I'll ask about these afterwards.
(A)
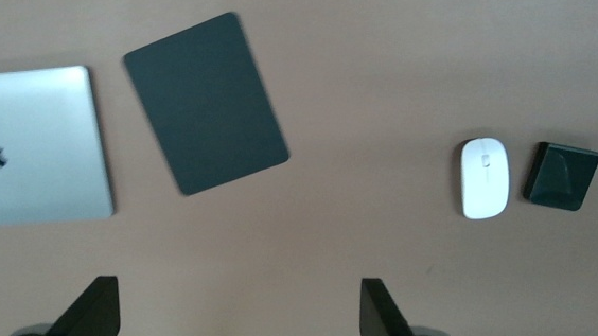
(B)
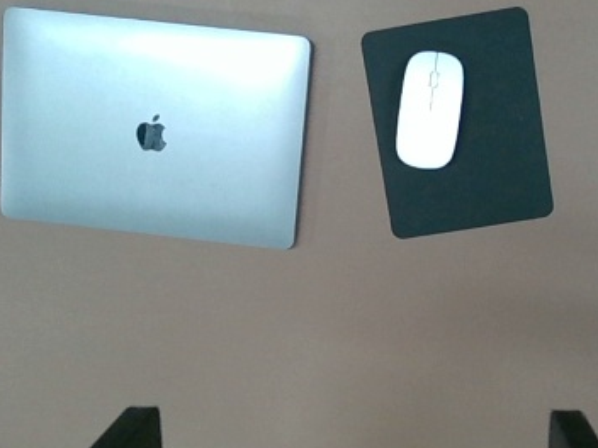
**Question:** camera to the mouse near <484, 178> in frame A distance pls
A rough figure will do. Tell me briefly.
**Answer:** Looks like 21 inches.

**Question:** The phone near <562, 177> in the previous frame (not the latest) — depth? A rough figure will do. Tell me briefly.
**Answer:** Roughly 21 inches from the viewpoint.

